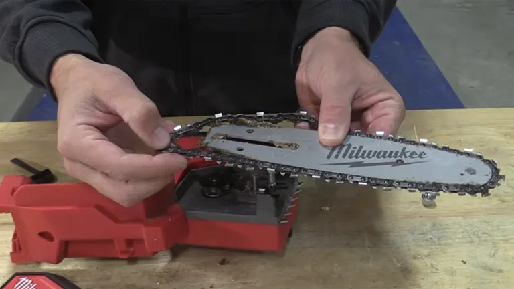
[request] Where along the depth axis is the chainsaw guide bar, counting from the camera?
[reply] about 0.606 m
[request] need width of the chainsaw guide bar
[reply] about 0.037 m
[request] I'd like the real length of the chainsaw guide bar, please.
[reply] about 0.250 m
